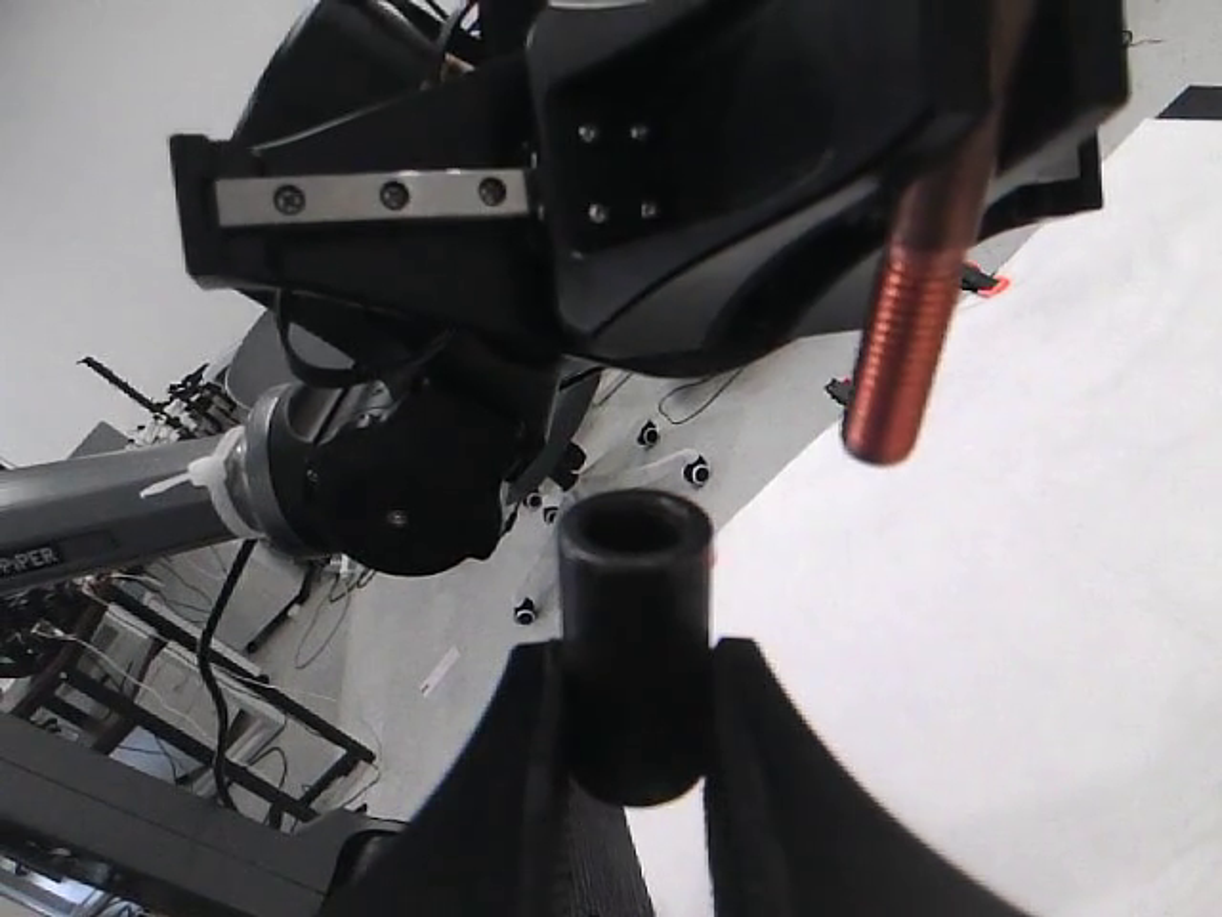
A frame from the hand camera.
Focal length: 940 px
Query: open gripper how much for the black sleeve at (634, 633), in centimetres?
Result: 1.6cm
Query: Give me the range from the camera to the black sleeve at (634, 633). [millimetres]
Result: 100mm
